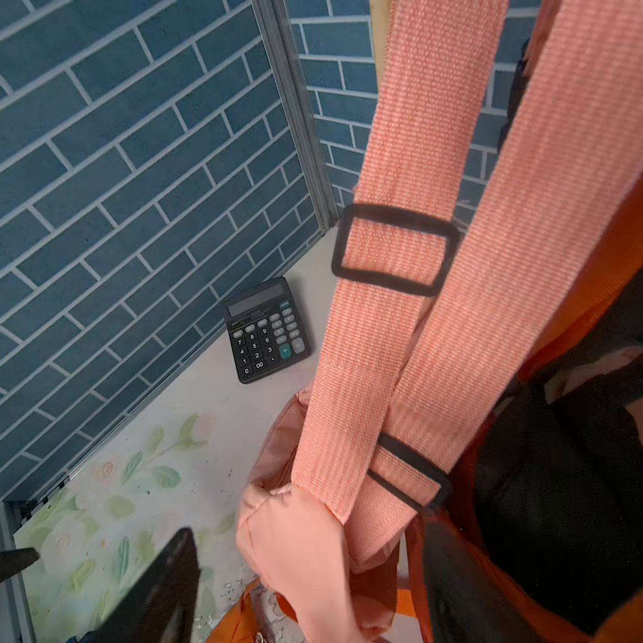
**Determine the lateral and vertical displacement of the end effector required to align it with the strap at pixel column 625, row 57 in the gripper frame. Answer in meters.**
0.083 meters to the right, 0.106 meters up

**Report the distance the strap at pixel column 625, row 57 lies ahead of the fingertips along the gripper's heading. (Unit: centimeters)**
5.1 centimeters

